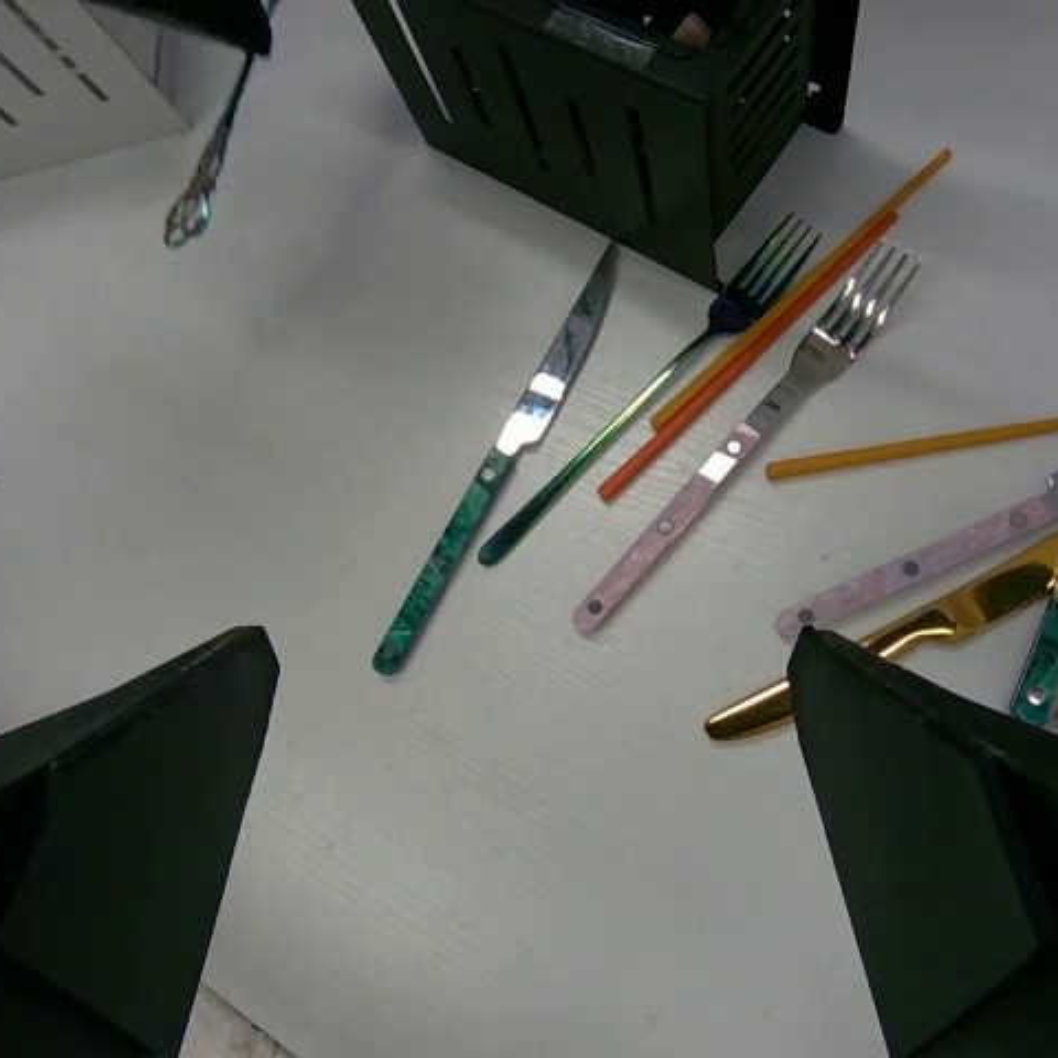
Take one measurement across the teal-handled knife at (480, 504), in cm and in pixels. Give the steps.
Actual size ≈ 22.0 cm
Edges: (382, 673), (616, 271)
Size in the image = sqrt((616 - 382)^2 + (673 - 271)^2) = 465 px
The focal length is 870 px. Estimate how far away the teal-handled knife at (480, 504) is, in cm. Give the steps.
Distance from the camera = focal length * actual size / size in the image = 870 * 22.0 / 465 = 41.2 cm
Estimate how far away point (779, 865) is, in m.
0.332
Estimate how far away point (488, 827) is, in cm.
36.3
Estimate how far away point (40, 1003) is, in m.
0.081
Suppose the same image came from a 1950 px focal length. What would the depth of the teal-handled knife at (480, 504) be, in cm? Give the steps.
Distance from the camera = focal length * actual size / size in the image = 1950 * 22.0 / 465 = 92.3 cm
